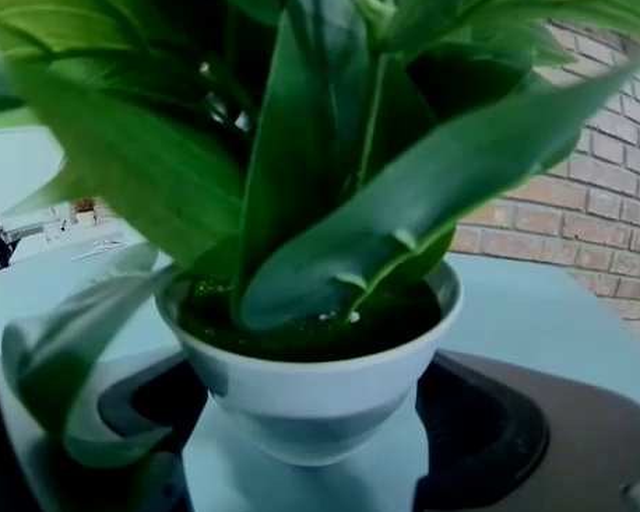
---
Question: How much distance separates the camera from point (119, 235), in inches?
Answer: 18.8 inches.

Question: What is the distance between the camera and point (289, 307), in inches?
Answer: 2.5 inches.

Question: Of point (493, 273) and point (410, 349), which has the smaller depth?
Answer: Point (410, 349).

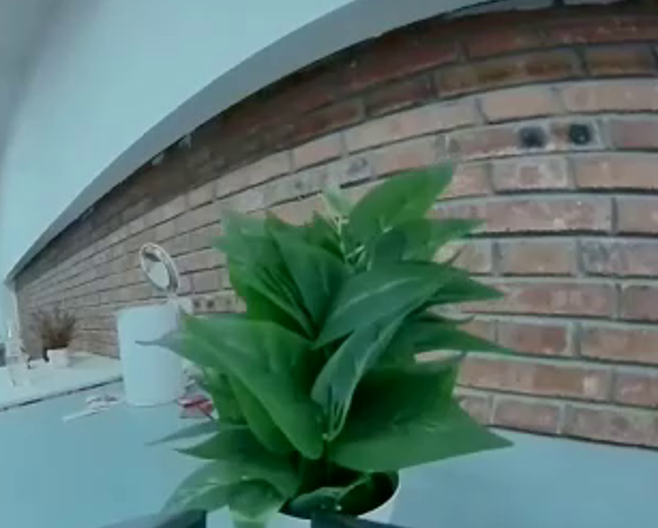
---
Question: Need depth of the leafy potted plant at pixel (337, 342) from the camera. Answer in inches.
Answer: 6.0 inches.

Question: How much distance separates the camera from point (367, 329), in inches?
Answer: 5.7 inches.

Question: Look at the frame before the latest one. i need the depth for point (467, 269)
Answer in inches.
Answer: 11.6 inches.

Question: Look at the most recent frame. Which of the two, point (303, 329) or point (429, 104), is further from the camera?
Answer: Point (429, 104).

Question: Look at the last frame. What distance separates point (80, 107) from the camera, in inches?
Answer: 40.0 inches.

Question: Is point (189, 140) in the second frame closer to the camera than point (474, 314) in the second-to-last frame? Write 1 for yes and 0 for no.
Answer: 0

